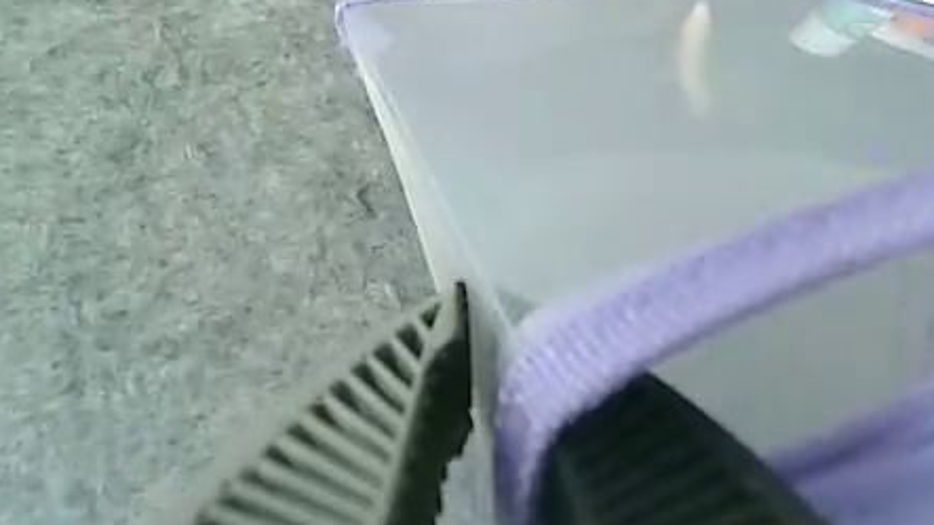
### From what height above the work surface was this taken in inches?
~10.4 inches

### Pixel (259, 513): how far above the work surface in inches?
~6.8 inches

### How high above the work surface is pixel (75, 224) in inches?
~0.0 inches

